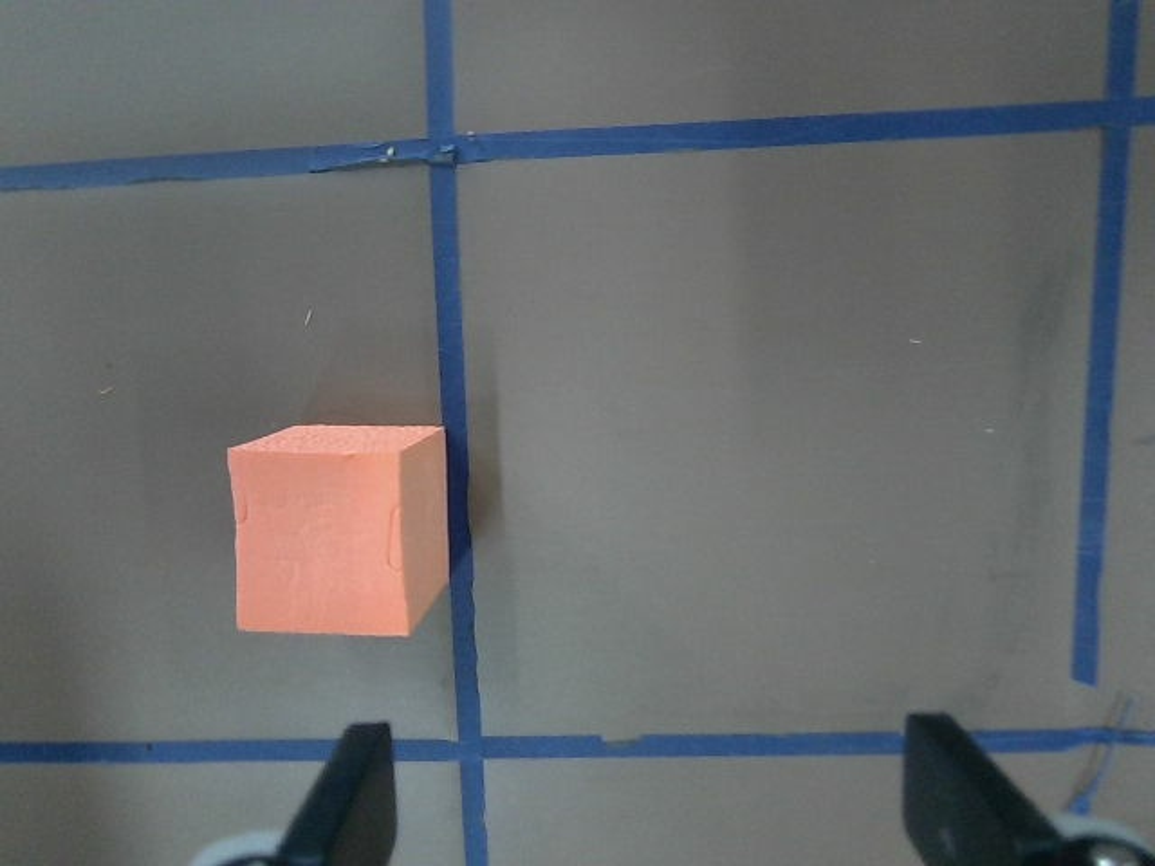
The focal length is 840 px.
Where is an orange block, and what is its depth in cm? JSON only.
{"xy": [343, 533], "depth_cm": 27.0}
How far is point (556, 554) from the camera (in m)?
0.329
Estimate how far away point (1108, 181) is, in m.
0.295
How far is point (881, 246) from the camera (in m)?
0.303
